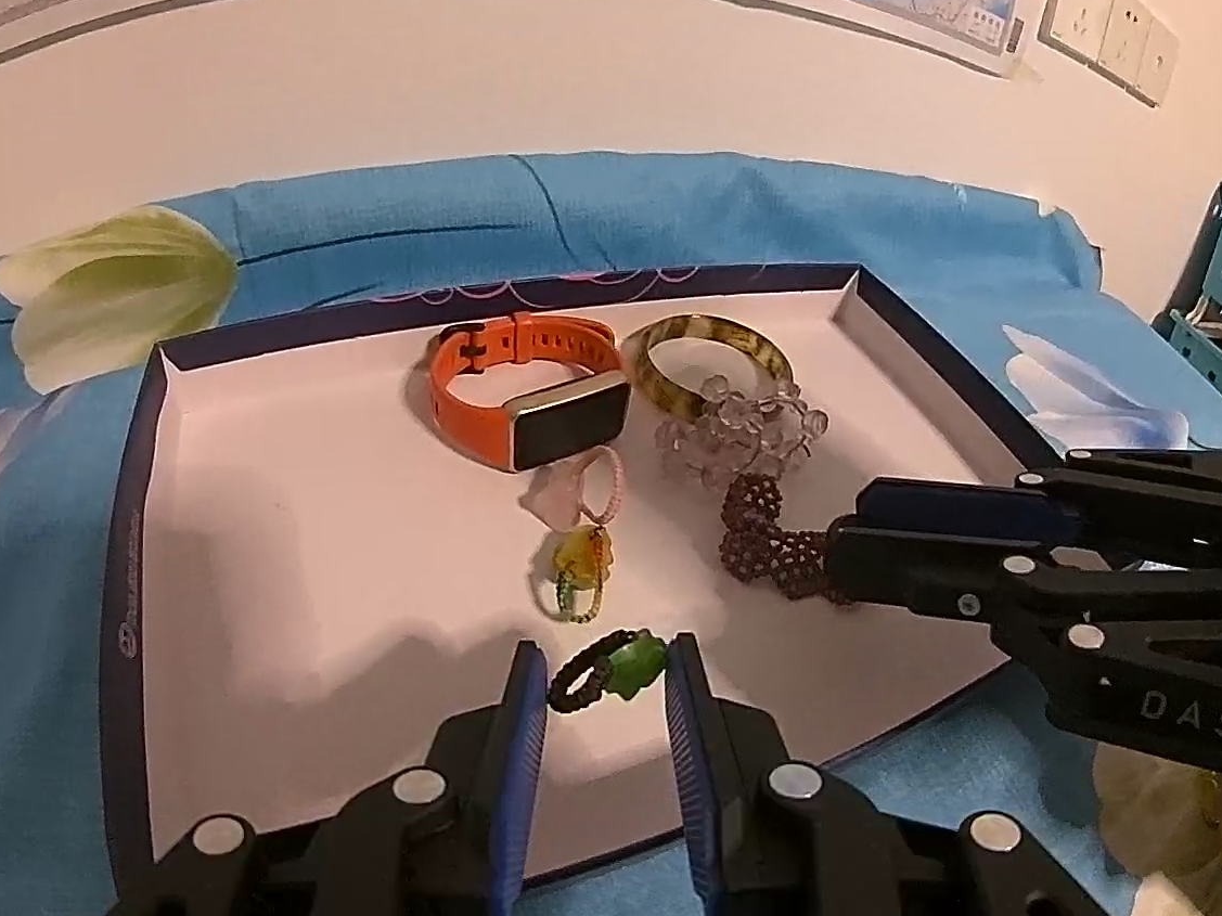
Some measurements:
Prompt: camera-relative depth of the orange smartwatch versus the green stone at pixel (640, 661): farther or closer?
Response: Farther.

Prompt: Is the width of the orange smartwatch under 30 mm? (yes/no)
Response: No.

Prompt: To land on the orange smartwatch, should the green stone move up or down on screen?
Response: Up.

